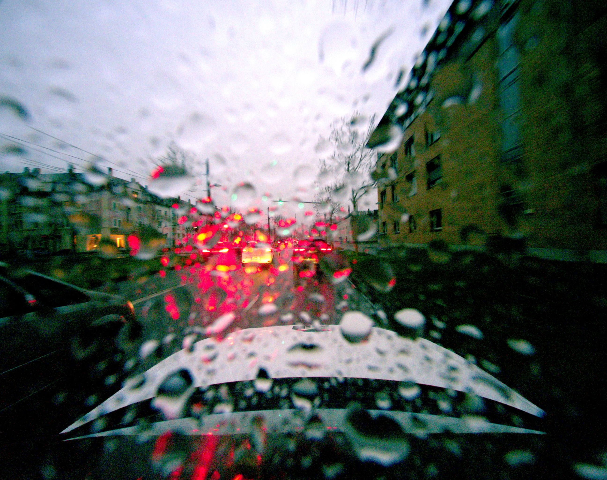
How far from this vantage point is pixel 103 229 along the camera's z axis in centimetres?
4537

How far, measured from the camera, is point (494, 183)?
38.0ft

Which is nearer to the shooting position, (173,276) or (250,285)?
(173,276)

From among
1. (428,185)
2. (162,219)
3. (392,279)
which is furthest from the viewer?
(162,219)

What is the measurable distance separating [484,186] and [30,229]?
2804 inches

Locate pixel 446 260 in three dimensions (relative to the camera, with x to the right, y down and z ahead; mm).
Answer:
(6738, 1036, 10998)

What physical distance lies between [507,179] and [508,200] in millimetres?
1448

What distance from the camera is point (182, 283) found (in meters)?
8.34

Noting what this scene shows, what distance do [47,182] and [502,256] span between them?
234 ft

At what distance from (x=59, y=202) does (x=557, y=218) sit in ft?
231

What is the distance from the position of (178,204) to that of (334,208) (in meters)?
18.4

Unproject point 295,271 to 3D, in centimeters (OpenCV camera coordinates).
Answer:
(-51, 139, 960)

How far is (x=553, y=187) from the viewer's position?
28.7 ft

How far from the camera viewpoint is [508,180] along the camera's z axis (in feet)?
39.3

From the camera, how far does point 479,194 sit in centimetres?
1250

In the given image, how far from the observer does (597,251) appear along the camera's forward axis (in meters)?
7.48

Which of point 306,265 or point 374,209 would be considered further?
point 374,209

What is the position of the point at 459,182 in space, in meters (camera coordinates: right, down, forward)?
(9.44, -3.44, 14.12)

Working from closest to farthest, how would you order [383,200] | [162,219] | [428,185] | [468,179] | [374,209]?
[468,179] → [428,185] → [383,200] → [374,209] → [162,219]

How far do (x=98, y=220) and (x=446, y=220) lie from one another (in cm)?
5956

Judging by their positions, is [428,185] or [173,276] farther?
[428,185]

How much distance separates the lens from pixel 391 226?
2587cm

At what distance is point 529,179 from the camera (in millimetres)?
9684
